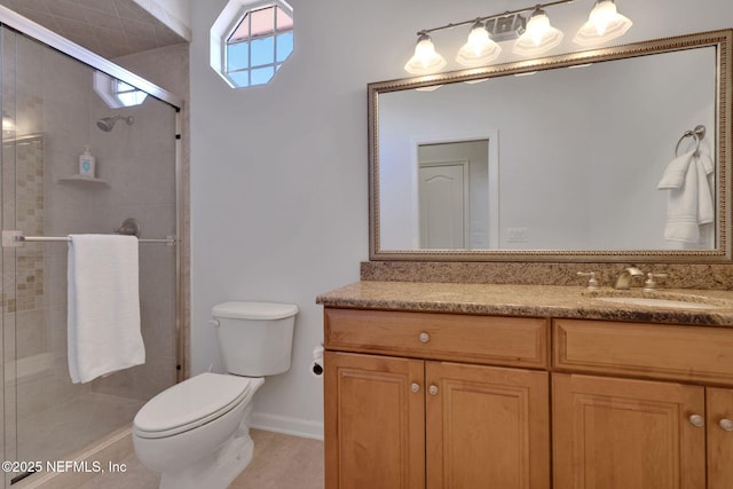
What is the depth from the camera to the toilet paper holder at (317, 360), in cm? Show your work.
Edges: (318, 344), (318, 376)
Actual span parallel to the image plane ≈ 11.8 cm
Span in the image = 376 - 344 = 32 px
Focal length ≈ 330 px
Depth = focal length · actual span / span in the image = 330 · 11.8 / 32 = 121.7 cm
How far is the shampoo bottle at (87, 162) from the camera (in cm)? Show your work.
Edges: (87, 146), (86, 178)
Actual span parallel to the image plane ≈ 17.3 cm
Span in the image = √((87 - 86)² + (178 - 146)²) = 32 px
Depth = focal length · actual span / span in the image = 330 · 17.3 / 32 = 178.4 cm
